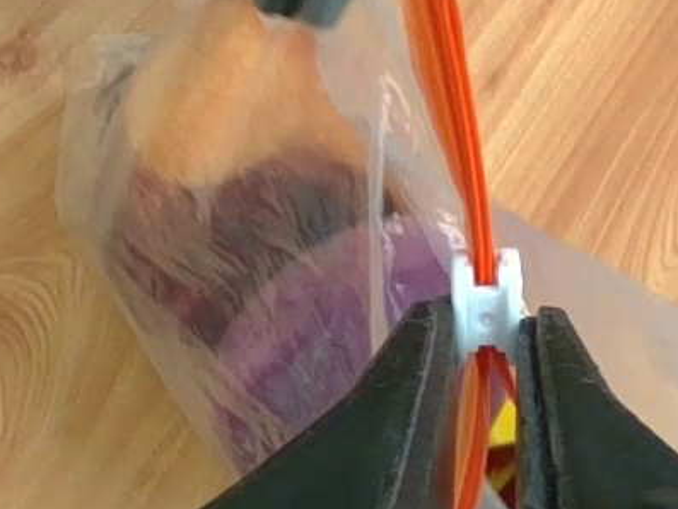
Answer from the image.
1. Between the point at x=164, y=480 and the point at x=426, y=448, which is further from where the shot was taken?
point at x=164, y=480
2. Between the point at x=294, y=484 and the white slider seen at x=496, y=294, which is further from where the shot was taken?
white slider seen at x=496, y=294
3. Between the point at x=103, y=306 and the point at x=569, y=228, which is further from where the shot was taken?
point at x=569, y=228
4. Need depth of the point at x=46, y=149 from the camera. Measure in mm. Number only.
351
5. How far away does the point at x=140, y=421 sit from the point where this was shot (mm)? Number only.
367
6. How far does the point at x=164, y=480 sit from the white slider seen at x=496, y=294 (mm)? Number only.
253
